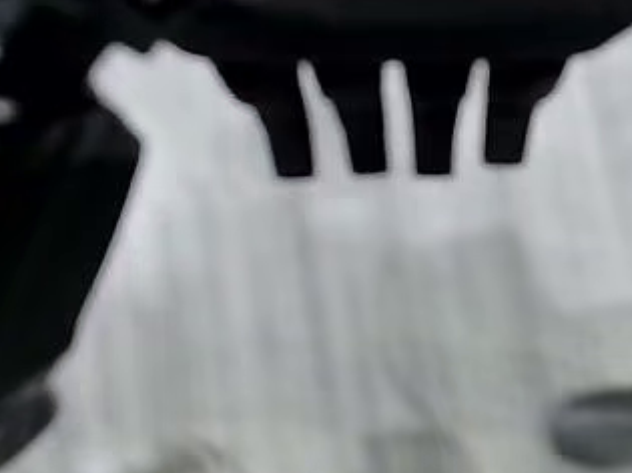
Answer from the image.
Checking: how far is the spot at pixel (348, 303) from my camera right now in mm?
Roughly 652 mm.
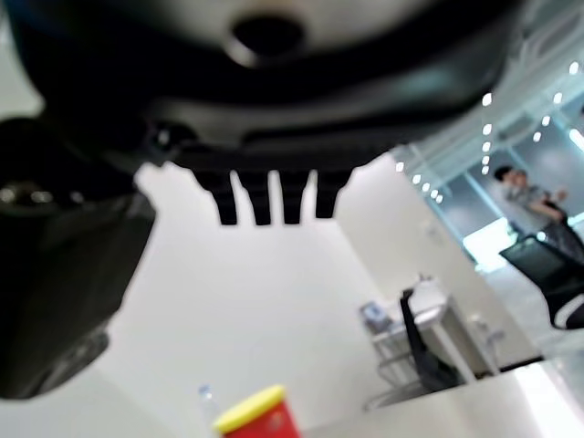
Checking: how far is the spot at pixel (358, 380) from my camera right now in mm?
Roughly 1408 mm.
